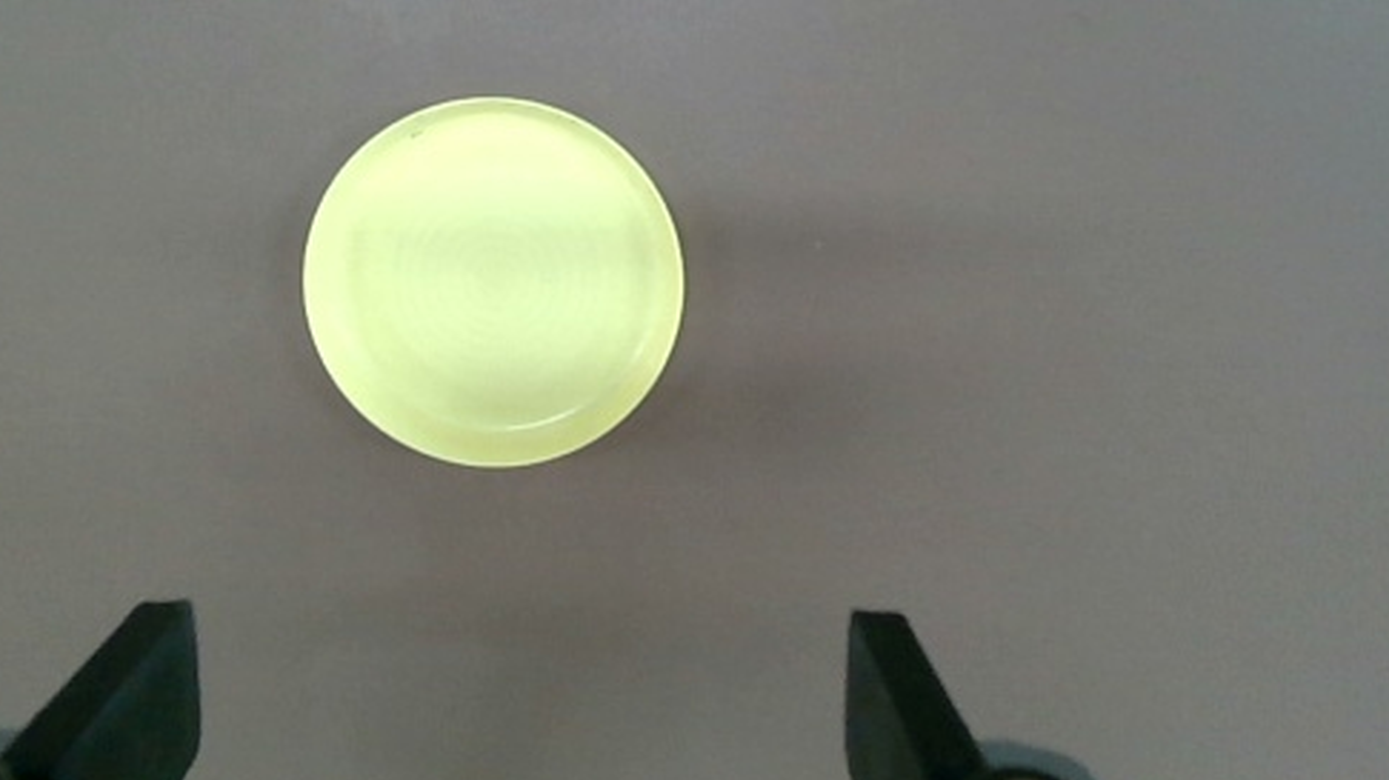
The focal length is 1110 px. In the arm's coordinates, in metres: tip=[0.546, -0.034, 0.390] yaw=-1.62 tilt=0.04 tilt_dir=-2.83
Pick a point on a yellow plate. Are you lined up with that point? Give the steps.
Yellow plate: at (495, 281)
Going straight down, the gripper lands at: (564, 229)
Gap right in the picture ≈ -0.035 m
Gap up in the picture ≈ -0.026 m
Picture right, in the arm's axes = (cos(yaw), sin(yaw)) = (cos(-1.62), sin(-1.62)) = (-0.049, -0.999)
Picture up, in the arm's axes = (-sin(yaw), cos(yaw)) = (0.999, -0.049)
Move = gap right × picture right + gap up × picture up = -0.035 × (-0.049, -0.999) + (-0.026) × (0.999, -0.049) = (-0.024, 0.036) m
Target = tip + move = (0.546, -0.034) + (-0.024, 0.036) = (0.522, 0.002) m
Length of the move = √((-0.024)² + 0.036²) = 0.043 m
Lined up (within 0.02 m)? 0.043 ≥ 0.02, so no
